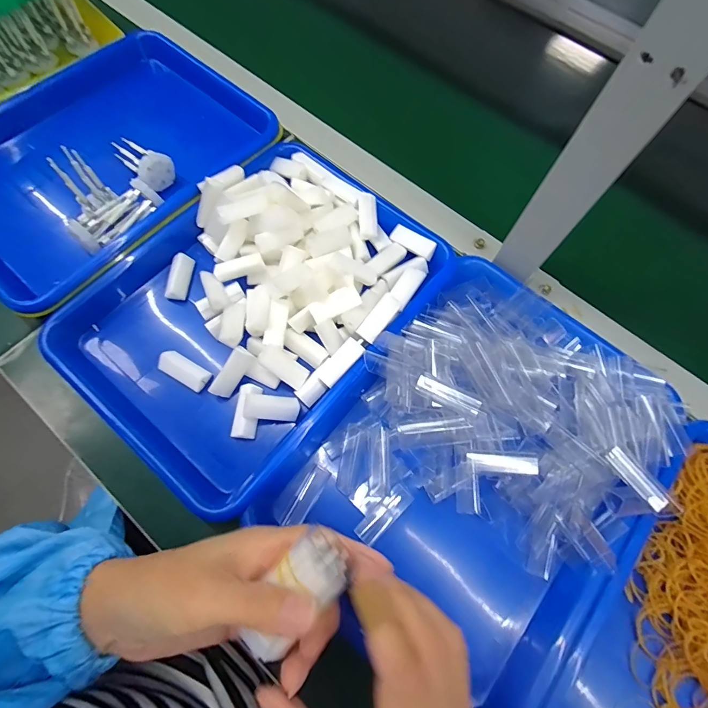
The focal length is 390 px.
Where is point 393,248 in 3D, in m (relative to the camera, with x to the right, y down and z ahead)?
(0.040, -0.109, 0.401)

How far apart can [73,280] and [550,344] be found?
0.44 meters

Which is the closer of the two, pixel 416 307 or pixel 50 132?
pixel 416 307

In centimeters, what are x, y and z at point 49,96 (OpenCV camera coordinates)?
(-34.6, -29.2, 43.6)

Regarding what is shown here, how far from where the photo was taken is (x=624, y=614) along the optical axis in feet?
0.99

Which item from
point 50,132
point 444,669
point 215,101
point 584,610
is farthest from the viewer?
point 215,101

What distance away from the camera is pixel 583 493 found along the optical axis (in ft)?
1.02

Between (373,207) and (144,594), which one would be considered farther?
(373,207)

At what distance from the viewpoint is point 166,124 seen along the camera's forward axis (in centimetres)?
54.2

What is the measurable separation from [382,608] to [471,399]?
16.7 centimetres

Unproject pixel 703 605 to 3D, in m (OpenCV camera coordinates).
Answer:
(0.261, 0.187, 0.297)

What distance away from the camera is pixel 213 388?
34.3 cm

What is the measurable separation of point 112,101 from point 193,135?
112 mm

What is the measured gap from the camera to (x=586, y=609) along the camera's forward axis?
0.29 meters

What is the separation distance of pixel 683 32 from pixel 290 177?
1.061ft

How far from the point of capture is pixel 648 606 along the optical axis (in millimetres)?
307

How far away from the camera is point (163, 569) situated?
0.23 m

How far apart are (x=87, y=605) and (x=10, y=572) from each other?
0.06 m

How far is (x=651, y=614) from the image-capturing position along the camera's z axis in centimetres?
30.5

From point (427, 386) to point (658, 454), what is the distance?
7.73 inches

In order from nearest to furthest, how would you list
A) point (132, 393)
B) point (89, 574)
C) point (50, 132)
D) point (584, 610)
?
point (89, 574), point (584, 610), point (132, 393), point (50, 132)

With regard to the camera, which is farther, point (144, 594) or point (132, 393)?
point (132, 393)

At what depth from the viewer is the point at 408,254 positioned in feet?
1.32
